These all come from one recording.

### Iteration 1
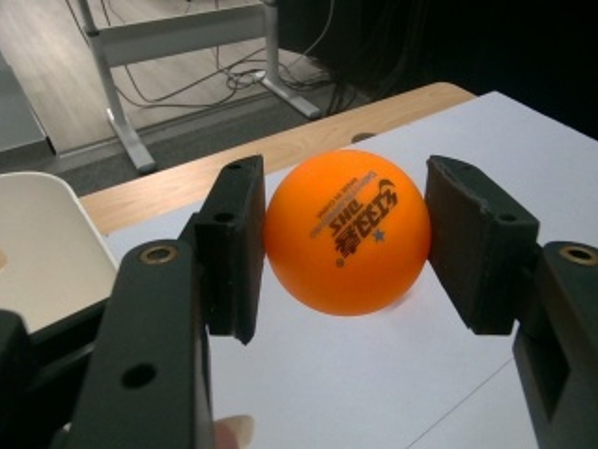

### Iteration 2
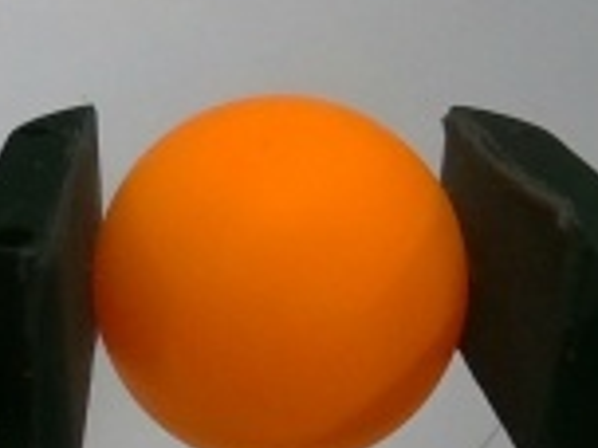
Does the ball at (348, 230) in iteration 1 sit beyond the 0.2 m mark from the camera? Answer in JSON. {"answer": false}
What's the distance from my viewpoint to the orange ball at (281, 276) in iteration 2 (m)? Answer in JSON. {"answer_m": 0.095}
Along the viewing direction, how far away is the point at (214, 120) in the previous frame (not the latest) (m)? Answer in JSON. {"answer_m": 1.911}
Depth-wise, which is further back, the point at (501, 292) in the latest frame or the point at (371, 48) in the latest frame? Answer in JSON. {"answer": "point at (371, 48) in the latest frame"}
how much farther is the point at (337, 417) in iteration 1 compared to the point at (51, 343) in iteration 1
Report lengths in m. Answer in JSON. {"answer_m": 0.199}
